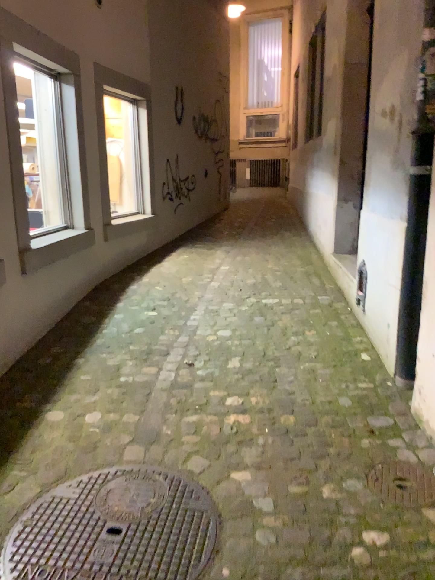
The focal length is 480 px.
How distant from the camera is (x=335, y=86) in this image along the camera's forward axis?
4.28m

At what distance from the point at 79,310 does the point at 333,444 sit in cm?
222

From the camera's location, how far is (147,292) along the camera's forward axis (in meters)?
3.96

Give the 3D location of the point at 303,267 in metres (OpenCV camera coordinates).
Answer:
(0.82, -0.15, 4.56)

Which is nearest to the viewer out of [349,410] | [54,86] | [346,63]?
[349,410]

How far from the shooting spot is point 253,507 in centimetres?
170

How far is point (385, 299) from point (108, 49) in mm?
3072

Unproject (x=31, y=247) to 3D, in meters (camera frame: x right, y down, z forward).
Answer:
(-1.13, -0.22, 2.96)

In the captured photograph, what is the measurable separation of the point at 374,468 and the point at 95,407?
129 cm

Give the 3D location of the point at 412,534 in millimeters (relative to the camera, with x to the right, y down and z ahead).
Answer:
(635, 814, 1565)

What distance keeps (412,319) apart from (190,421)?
117cm

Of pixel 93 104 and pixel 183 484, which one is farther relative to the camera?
pixel 93 104

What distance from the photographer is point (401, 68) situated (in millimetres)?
2420

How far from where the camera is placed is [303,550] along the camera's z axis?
1509 mm

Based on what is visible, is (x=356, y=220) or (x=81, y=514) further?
(x=356, y=220)

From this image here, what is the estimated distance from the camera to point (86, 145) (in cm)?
382

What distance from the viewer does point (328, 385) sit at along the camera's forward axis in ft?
8.15

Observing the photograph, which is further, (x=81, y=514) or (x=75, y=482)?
(x=75, y=482)

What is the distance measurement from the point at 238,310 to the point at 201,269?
3.63 ft

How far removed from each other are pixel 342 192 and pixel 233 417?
110 inches

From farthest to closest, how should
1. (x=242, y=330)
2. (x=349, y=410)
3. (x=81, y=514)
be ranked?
1. (x=242, y=330)
2. (x=349, y=410)
3. (x=81, y=514)

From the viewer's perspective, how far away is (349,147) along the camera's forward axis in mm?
4258

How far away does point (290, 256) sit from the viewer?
16.3 feet
